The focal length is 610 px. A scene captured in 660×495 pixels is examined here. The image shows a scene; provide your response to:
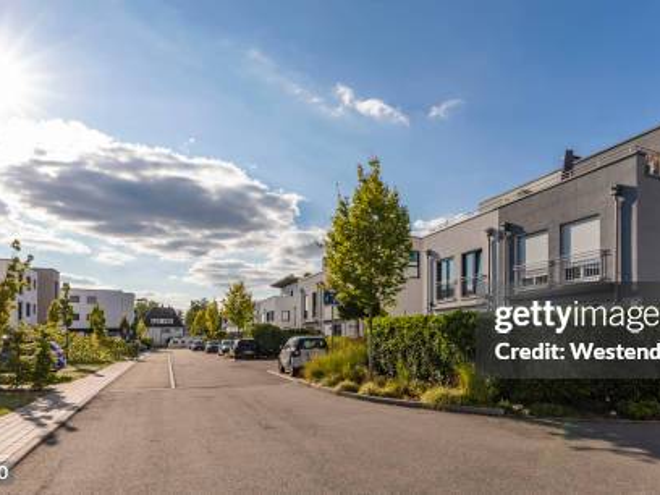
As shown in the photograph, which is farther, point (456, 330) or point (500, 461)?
point (456, 330)

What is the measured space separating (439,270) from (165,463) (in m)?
23.4

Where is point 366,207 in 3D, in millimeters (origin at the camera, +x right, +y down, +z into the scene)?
(1190, -1271, 19631)

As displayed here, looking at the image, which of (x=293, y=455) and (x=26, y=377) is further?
(x=26, y=377)

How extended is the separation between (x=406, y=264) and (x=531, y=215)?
6.05 m

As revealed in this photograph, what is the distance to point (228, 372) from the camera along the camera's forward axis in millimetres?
28393

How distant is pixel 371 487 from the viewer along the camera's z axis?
685 centimetres

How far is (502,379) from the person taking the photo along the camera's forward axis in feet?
44.3

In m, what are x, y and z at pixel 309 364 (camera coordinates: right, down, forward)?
(-0.68, 4.15, 21.75)

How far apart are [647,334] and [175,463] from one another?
979 centimetres

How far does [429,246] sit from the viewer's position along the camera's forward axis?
31.5m

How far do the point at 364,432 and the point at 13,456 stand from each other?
5207 millimetres

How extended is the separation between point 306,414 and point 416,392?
11.7ft

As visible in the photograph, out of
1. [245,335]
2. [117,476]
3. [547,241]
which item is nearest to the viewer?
[117,476]

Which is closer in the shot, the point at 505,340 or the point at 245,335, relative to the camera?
the point at 505,340

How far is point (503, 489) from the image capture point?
6.69 metres

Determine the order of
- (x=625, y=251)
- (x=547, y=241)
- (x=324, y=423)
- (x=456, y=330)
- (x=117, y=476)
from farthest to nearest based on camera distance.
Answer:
(x=547, y=241) → (x=625, y=251) → (x=456, y=330) → (x=324, y=423) → (x=117, y=476)

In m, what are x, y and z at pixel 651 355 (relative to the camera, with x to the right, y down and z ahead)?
(6.80, 2.28, 12.39)

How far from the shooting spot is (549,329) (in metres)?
13.4

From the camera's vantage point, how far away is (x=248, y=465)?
8.09 metres

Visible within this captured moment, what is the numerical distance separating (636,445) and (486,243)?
55.2 feet

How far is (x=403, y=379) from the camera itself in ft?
54.2

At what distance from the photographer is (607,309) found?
517 inches
